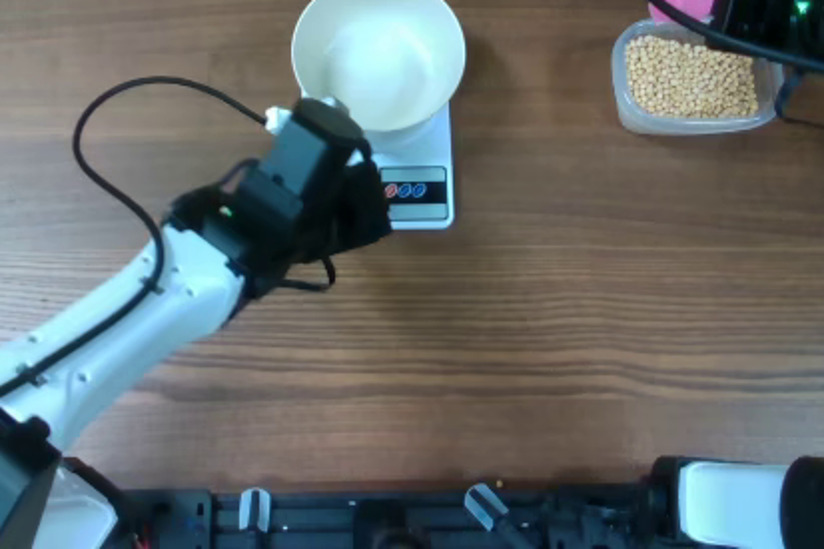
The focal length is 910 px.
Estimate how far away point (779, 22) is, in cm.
56.0
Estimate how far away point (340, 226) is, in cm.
72.2
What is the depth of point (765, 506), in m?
0.551
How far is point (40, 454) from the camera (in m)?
0.421
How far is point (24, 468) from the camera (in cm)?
41.3
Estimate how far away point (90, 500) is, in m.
0.649
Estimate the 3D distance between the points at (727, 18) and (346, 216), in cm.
31.2
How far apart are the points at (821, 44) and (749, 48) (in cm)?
5.5
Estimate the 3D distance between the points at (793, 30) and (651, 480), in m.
0.362
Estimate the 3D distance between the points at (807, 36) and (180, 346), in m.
0.417
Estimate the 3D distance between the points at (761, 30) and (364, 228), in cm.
32.4
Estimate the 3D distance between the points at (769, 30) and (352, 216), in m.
0.330
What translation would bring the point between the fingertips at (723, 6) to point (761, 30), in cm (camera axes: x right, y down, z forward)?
-1.7, 3.4, -9.6
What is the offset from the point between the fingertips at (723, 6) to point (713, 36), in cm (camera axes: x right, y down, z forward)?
-4.4, 3.7, -8.7
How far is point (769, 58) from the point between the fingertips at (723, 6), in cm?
10.5
